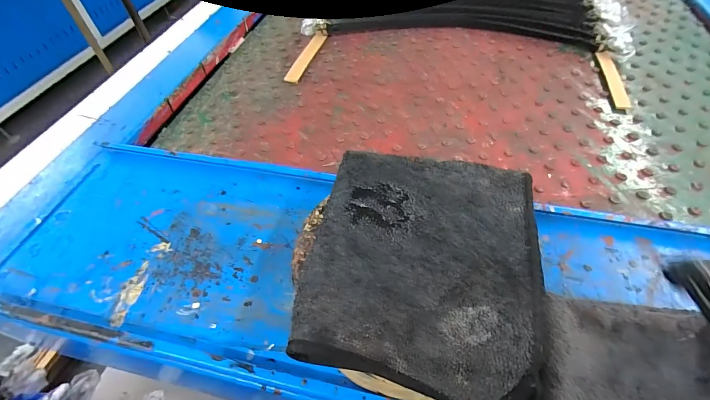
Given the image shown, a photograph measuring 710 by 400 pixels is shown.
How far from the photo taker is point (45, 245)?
1.089 feet

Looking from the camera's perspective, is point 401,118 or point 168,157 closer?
point 168,157

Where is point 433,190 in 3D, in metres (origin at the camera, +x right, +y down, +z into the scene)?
(0.062, -0.007, 0.269)

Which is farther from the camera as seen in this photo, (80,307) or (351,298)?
(80,307)

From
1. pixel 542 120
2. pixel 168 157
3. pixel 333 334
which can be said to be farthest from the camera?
pixel 542 120

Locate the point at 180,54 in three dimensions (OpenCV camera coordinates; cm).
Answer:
(-28.8, -24.0, 56.6)

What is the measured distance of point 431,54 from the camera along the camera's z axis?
1.855ft

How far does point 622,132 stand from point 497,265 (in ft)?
1.102

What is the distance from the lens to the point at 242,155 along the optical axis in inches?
16.99

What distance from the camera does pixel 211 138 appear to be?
0.457 metres

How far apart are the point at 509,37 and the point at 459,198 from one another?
46.9 cm

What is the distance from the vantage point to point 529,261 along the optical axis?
22.8 cm

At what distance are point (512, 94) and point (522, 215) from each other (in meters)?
0.304

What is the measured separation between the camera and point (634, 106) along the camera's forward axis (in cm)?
45.6

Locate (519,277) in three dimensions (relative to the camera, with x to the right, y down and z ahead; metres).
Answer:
(0.106, 0.050, 0.220)

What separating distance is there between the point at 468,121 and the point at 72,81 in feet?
8.375

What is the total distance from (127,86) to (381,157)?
48.0 centimetres

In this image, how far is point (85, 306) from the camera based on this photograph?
0.287 metres

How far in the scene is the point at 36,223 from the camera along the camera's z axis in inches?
13.92

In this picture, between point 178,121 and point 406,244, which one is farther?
point 178,121

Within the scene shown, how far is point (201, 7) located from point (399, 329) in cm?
75.6

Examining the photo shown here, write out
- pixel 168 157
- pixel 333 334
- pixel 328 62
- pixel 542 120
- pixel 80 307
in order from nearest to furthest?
pixel 333 334, pixel 80 307, pixel 168 157, pixel 542 120, pixel 328 62

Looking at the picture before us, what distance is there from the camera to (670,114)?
447 millimetres
